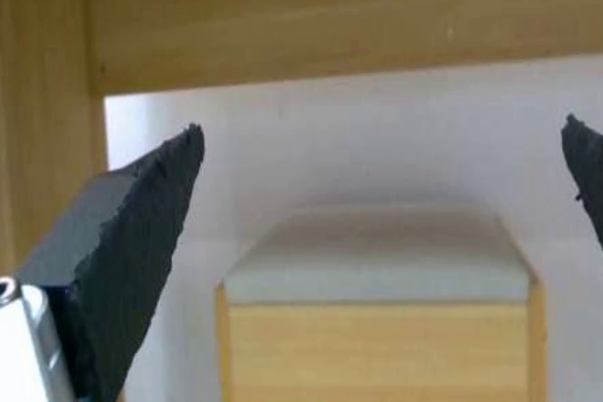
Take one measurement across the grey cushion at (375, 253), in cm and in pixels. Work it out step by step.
Physical size ≈ 30.9 cm
Opposite edges: (245, 254), (518, 252)
Apparent size = √((518 - 245)² + (254 - 252)²) = 273 px
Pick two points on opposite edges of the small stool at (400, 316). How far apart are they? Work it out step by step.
Physical size ≈ 34.0 cm
Opposite edges: (216, 316), (544, 316)
Apparent size = 544 - 216 = 328 px
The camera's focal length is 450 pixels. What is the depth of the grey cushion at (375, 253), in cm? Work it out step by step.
Depth = focal length · physical size / apparent size = 450 · 30.9 / 273 = 50.9 cm
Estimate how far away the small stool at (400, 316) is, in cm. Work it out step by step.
Depth = focal length · physical size / apparent size = 450 · 34.0 / 328 = 46.6 cm
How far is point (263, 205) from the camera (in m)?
0.769
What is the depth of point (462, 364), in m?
0.445
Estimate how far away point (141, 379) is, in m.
0.845
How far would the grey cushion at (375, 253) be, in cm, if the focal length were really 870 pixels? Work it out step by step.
Depth = focal length · physical size / apparent size = 870 · 30.9 / 273 = 98.5 cm
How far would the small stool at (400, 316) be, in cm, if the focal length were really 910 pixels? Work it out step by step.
Depth = focal length · physical size / apparent size = 910 · 34.0 / 328 = 94.3 cm
